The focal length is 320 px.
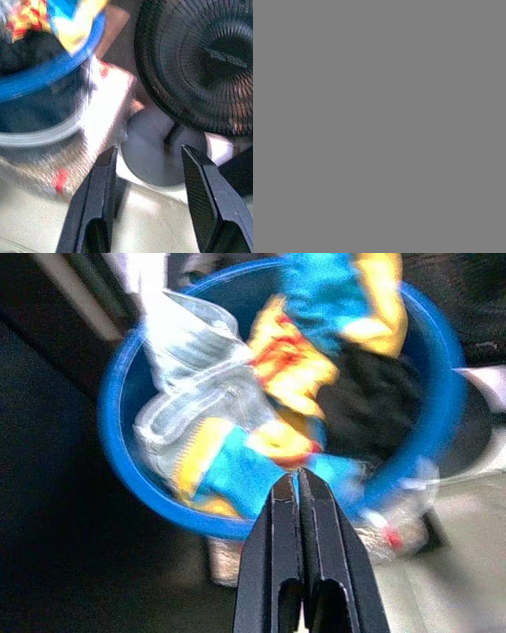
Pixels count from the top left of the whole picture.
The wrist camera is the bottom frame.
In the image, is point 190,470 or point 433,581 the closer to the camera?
point 190,470

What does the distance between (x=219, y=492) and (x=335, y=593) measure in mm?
219

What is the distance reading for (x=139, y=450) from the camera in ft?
1.005

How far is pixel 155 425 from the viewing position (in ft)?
0.998

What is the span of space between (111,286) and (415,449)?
117.6 centimetres

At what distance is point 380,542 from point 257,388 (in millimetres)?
355

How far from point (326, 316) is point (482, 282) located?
24.0cm

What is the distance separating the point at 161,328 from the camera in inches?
13.70

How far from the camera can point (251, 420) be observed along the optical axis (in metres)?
0.345

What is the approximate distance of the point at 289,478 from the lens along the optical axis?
10.6 cm

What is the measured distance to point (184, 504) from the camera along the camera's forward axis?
282 millimetres

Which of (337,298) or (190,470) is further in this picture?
(337,298)

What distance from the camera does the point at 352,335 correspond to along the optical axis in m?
0.344

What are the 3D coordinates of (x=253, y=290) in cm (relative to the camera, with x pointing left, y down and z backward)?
(0.1, -20.0, -42.1)

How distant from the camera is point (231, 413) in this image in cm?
33.4

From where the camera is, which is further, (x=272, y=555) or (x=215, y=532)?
(x=215, y=532)

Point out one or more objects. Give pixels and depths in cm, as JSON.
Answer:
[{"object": "bucket", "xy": [118, 423], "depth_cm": 30.7}]

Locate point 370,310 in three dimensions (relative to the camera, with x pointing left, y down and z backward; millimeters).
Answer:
(-123, -140, -337)
